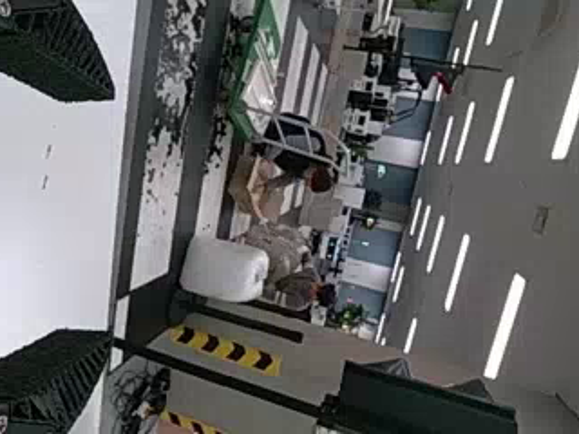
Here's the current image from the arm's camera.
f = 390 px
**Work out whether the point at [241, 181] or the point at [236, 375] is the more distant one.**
the point at [241, 181]

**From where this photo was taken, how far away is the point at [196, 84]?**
7.4 ft

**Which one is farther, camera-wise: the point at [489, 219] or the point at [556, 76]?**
the point at [489, 219]

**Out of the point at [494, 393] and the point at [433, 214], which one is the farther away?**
the point at [433, 214]

